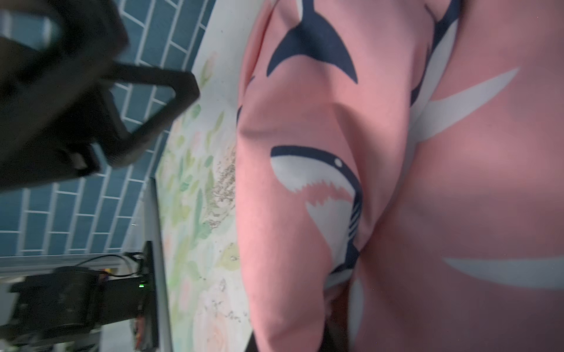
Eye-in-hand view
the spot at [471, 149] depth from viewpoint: 8 cm
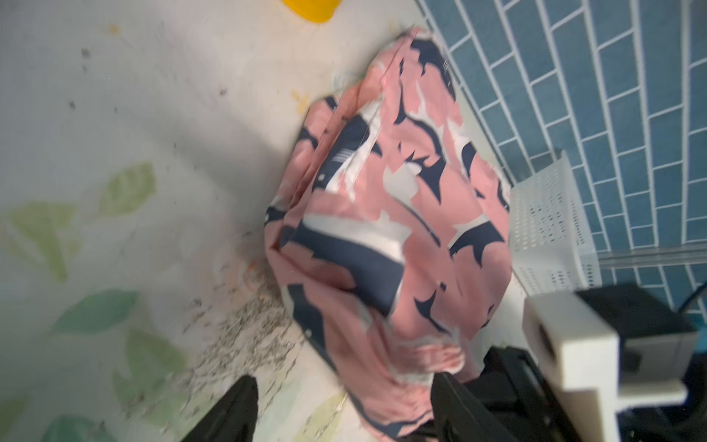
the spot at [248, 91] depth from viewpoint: 17 cm
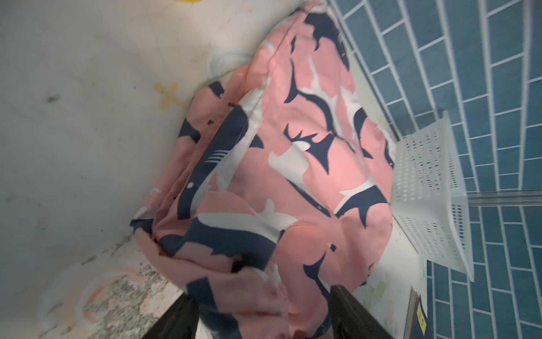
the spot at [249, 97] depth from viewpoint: 16 cm
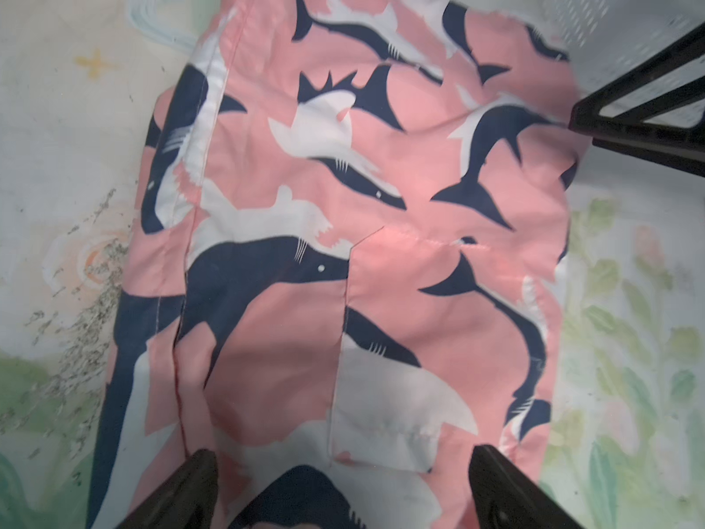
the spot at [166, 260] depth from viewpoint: 13 cm
